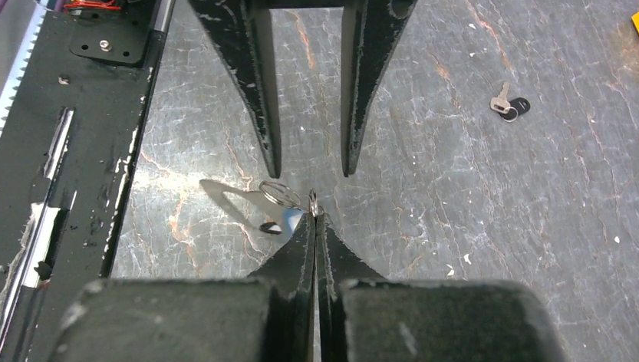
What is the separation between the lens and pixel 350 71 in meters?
0.121

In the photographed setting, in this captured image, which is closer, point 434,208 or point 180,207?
point 180,207

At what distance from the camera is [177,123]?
0.344 meters

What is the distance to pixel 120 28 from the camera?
352 millimetres

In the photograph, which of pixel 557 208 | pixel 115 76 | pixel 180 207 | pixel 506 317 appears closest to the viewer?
pixel 506 317

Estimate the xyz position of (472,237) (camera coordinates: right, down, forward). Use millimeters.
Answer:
(168, 62, 364)

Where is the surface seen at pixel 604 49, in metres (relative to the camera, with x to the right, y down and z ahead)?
(0.419, -0.193, 0.483)

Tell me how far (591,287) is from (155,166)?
493mm

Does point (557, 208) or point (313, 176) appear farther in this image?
point (557, 208)

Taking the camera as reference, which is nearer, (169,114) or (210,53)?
(169,114)

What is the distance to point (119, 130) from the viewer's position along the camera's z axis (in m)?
0.331

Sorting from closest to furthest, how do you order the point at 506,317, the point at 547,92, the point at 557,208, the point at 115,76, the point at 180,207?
the point at 506,317 < the point at 180,207 < the point at 115,76 < the point at 557,208 < the point at 547,92

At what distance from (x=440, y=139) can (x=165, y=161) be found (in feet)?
1.001

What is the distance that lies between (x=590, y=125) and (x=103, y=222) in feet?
1.927

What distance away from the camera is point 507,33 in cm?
45.9

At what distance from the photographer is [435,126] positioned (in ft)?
1.298

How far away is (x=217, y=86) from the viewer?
1.190 feet

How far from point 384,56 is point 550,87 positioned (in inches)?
17.62

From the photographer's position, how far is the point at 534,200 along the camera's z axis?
15.39 inches

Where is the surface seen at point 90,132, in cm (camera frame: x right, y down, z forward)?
(-22.5, -4.8, 32.4)

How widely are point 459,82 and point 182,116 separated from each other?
334 millimetres

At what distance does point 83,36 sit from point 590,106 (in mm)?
625

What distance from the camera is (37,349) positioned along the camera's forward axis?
0.884 feet
